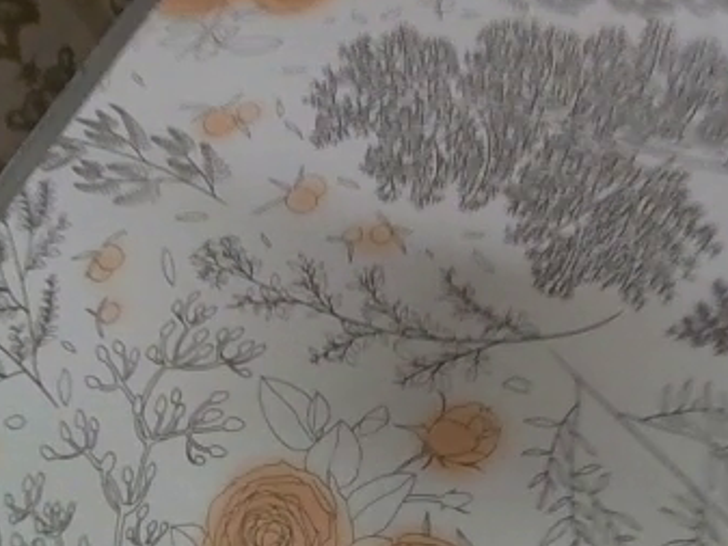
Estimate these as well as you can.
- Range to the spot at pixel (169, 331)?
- Roughly 262 mm
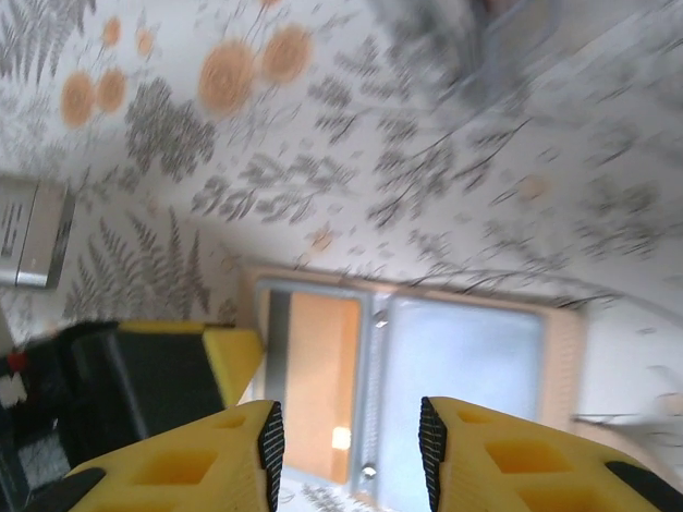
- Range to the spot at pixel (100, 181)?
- Roughly 297 mm
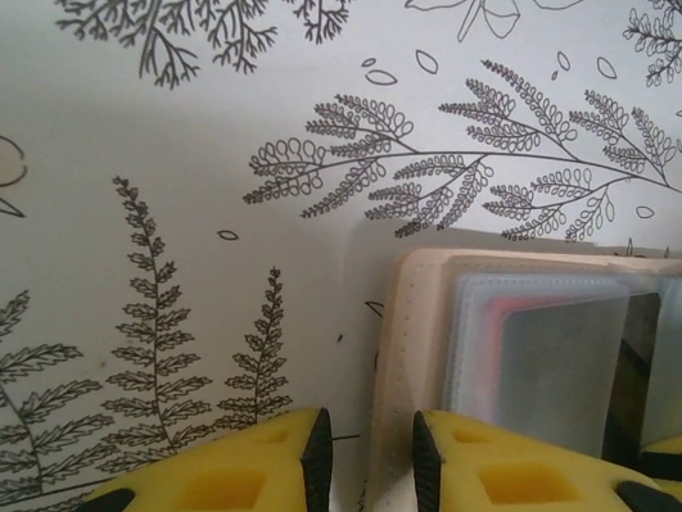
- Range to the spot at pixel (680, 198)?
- Roughly 125 mm
